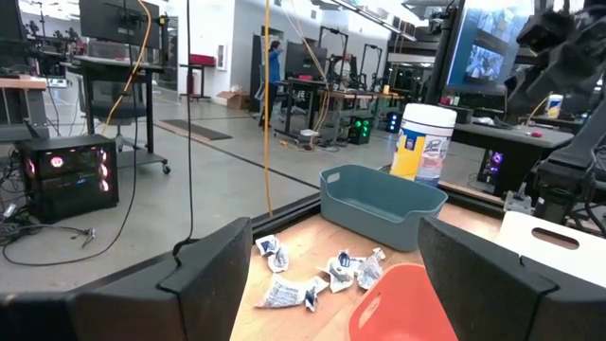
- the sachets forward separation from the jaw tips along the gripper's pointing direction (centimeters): 20.6
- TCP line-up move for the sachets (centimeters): left by 0.2 and down by 19.7
